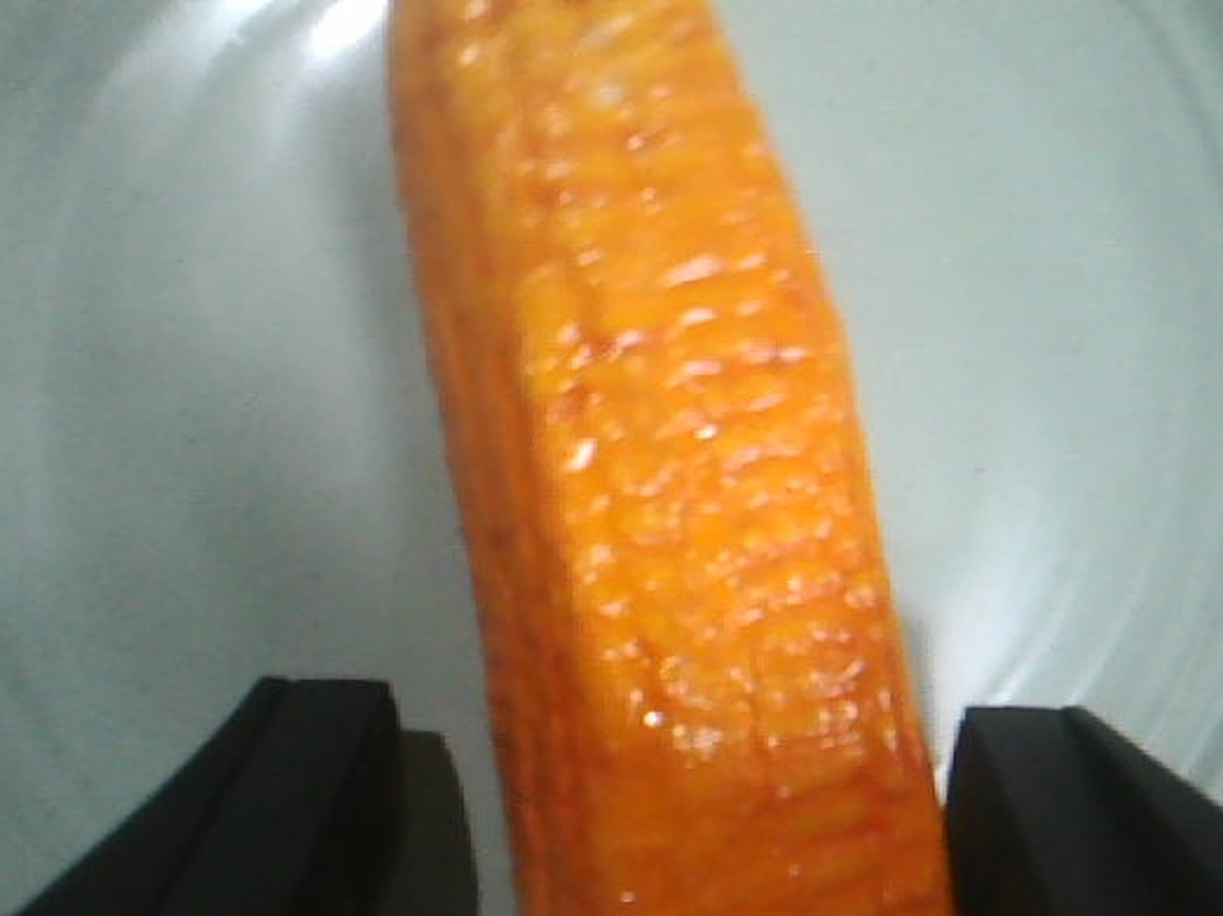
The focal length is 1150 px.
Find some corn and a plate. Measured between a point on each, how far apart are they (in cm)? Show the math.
Corn: pixel (675, 589), depth ≈ 9.9 cm
Plate: pixel (1167, 352), depth ≈ 14.6 cm
Difference across the image ≈ 6.8 cm
Depth difference = 14.6 − 9.9 = 4.7 cm
Straight-line distance = √(difference across the image² + depth difference²) = √(6.8² + 4.7²) = 8.3 cm
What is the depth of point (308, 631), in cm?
13.3
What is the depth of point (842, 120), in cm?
14.2
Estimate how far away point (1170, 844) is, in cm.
8.5
